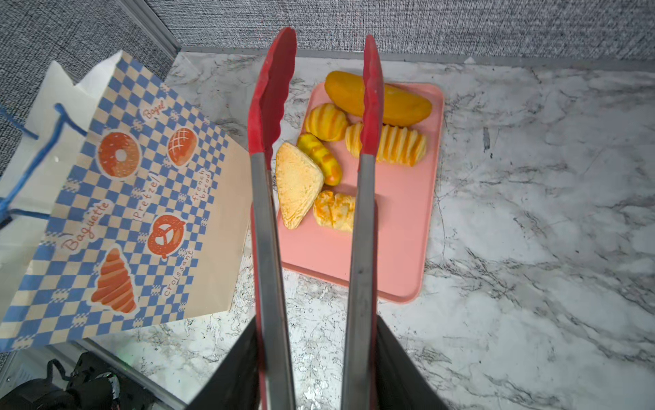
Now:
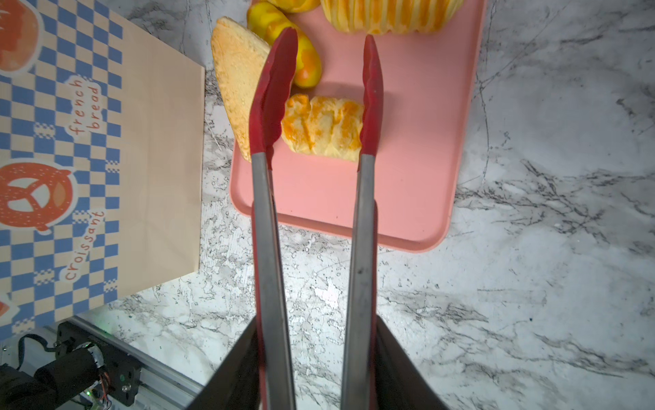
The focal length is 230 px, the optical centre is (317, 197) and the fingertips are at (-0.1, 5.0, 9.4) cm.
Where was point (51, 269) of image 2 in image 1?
[160, 285]
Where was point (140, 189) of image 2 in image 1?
[213, 239]
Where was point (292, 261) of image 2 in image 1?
[308, 306]
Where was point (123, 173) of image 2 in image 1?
[208, 227]
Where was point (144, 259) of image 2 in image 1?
[203, 290]
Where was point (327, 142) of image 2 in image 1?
[343, 222]
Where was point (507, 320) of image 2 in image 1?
[464, 362]
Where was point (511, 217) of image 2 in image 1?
[461, 284]
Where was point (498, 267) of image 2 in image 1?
[456, 320]
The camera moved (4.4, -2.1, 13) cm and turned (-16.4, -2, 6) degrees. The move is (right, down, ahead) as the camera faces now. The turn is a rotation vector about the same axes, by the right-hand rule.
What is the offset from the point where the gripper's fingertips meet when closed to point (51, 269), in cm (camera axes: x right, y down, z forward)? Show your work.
Match in image 1: (160, 285)
Lens distortion: small
With the camera's turn undone = (160, 285) rotated by (16.4, 2, -6) degrees = (188, 228)
Disparity in x = 188 - 51 = 137 px
Pixels from centre = 188 - 317 = -129 px
Depth = (focal length * move right - pixels from centre * move ahead) / disparity = (230 * 4.4 - (-129) * 13) / 137 = (1012 - (-1677)) / 137 = 2689 / 137 = 19.6 cm
Right of the camera ≈ -22.9 cm
Down from the camera ≈ 5.8 cm
From the fingertips = (right, down, depth) - fingertips = (-22.9, 5.8, 19.6) - (-0.1, 5.0, 9.4) = (-22.8, 0.8, 10.2) cm
If I closed now, would that point be between the fingertips? no
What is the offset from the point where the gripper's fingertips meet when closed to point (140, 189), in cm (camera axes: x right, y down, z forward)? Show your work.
Match in image 1: (213, 239)
Lens distortion: small
With the camera's turn undone = (213, 239) rotated by (16.4, 2, -6) degrees = (226, 183)
Disparity in x = 226 - 140 = 86 px
Pixels from centre = 226 - 317 = -91 px
Depth = (focal length * move right - pixels from centre * move ahead) / disparity = (230 * 4.4 - (-91) * 13) / 86 = (1012 - (-1183)) / 86 = 2195 / 86 = 25.5 cm
Right of the camera = (x - centre x) * depth / focal length = (140 - 317) * 25.5 / 230 = -19.6 cm
Down from the camera = (y - centre y) * depth / focal length = (189 - 197) * 25.5 / 230 = -0.9 cm
From the fingertips = (right, down, depth) - fingertips = (-19.6, -0.9, 25.5) - (-0.1, 5.0, 9.4) = (-19.5, -5.9, 16.1) cm
If I closed now, would that point be between the fingertips? no
